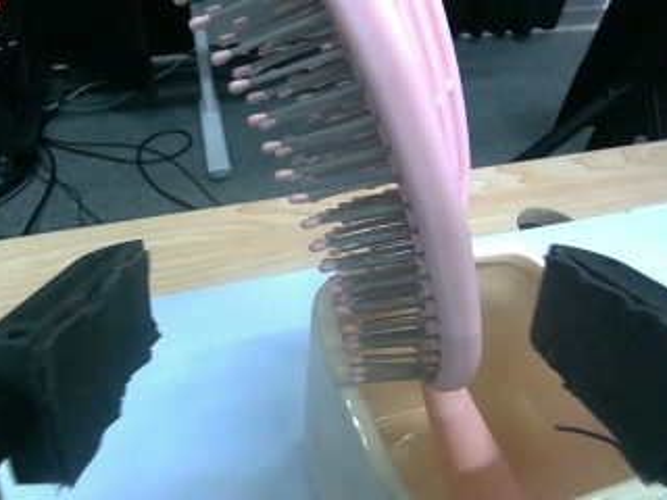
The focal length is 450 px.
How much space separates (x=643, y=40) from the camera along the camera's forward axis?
1157 mm

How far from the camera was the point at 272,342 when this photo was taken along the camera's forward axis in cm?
25.1

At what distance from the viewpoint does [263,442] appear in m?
0.211

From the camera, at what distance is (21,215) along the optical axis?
3.825 feet

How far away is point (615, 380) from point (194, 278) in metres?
0.264

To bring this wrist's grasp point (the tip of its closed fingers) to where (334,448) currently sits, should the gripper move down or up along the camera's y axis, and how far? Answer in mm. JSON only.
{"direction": "down", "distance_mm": 51}

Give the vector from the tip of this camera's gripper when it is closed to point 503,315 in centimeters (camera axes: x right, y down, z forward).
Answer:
(6.0, 1.6, 5.3)

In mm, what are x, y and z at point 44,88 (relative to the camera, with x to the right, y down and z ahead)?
(-1044, -585, 1553)

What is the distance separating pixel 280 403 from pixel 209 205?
109.3 centimetres

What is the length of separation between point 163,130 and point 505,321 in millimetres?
1530

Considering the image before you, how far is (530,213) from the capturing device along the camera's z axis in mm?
377

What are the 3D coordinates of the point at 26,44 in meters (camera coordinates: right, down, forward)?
(-0.986, -0.659, 1.371)

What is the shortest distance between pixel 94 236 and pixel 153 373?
145 mm

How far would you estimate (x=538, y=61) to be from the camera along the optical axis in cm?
203.2

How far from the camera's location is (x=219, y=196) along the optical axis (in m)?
1.281

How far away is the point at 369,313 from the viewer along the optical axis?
0.095m

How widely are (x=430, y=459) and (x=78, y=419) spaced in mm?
177

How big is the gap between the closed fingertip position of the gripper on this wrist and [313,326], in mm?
25

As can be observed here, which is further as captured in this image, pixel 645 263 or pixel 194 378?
pixel 645 263

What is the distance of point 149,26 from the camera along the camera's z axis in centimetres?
137.4

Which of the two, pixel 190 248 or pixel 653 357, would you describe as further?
pixel 190 248

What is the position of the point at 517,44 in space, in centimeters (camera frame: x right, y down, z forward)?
(84.3, -94.5, 214.0)

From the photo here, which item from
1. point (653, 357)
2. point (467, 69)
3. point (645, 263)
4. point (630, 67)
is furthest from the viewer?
point (467, 69)

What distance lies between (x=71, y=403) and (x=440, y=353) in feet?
0.213

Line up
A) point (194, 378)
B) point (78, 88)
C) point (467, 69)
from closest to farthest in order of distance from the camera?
point (194, 378) < point (78, 88) < point (467, 69)

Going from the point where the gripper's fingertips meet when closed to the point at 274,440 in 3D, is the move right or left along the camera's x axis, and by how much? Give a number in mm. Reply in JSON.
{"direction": "left", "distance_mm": 30}

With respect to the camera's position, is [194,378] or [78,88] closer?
[194,378]
